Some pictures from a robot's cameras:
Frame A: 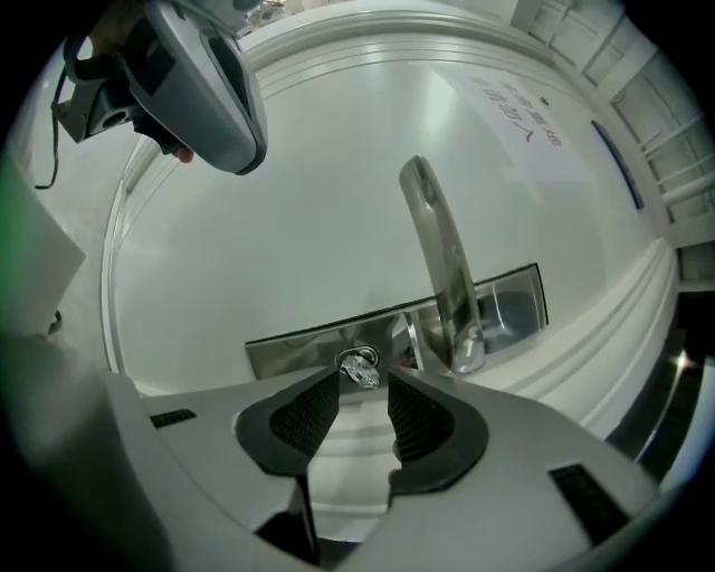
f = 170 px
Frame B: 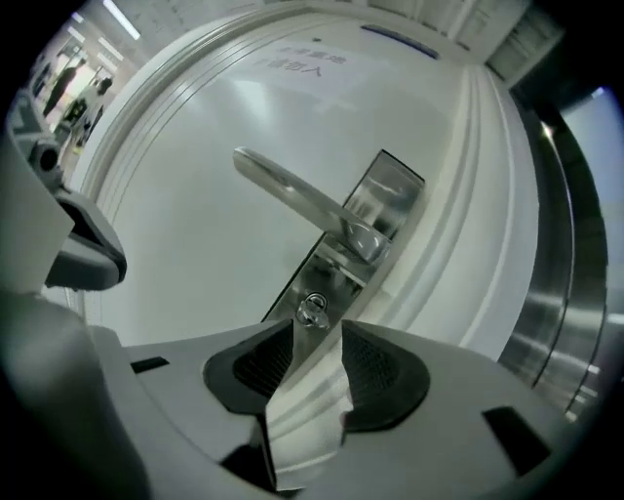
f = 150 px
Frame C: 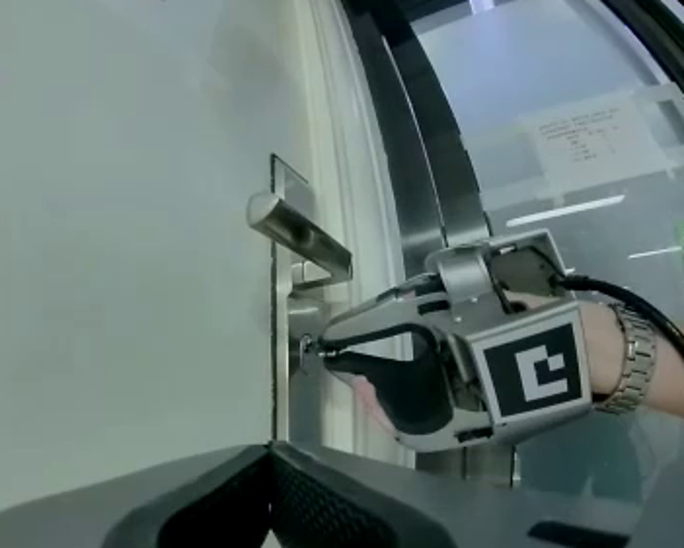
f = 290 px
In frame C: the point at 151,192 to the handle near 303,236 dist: 10.2 centimetres
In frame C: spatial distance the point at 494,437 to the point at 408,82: 96.4 centimetres
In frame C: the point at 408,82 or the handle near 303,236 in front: The handle near 303,236
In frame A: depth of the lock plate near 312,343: 15.3 centimetres
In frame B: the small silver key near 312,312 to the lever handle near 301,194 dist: 11.6 centimetres
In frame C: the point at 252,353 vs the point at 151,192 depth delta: 5.6 centimetres
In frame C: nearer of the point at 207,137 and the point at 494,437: The point at 494,437
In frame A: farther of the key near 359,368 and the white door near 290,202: The white door
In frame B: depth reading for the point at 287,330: 9.7 centimetres
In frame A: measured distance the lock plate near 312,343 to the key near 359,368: 5.1 centimetres
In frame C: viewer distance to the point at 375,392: 19.7 centimetres
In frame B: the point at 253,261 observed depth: 16.2 centimetres
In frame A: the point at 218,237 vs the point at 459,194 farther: The point at 218,237
